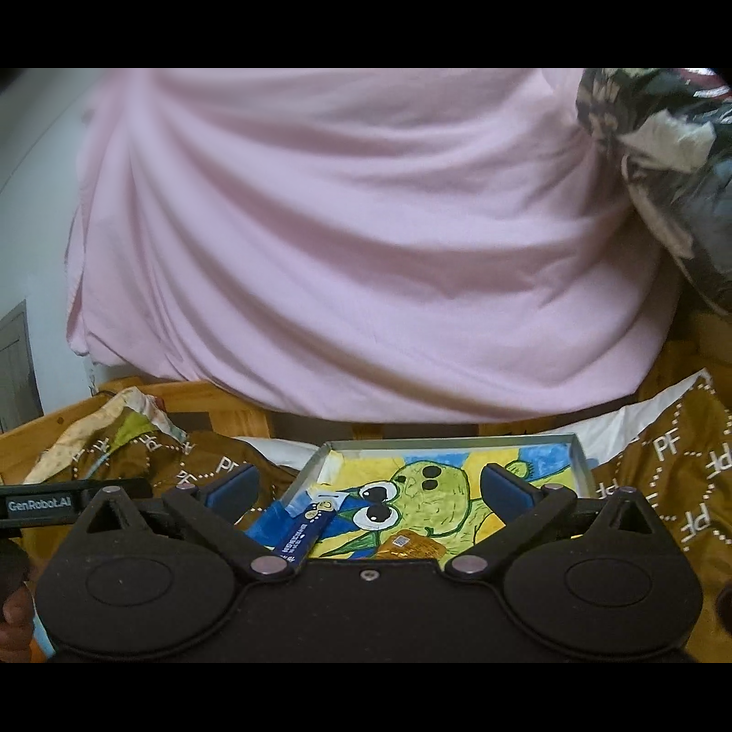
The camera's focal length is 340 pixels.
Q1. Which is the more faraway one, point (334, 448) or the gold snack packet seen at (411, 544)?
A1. point (334, 448)

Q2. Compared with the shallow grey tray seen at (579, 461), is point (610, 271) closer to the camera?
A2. no

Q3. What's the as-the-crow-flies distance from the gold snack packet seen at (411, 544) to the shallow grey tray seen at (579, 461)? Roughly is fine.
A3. 213 millimetres

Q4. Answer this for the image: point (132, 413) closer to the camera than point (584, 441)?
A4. no

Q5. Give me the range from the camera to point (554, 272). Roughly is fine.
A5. 424 millimetres

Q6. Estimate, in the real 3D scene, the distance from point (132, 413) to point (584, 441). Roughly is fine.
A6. 663 millimetres

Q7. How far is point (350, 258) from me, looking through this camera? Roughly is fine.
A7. 463 millimetres

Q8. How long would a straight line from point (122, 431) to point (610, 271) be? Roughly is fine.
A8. 777 millimetres

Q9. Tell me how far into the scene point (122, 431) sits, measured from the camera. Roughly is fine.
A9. 415 millimetres

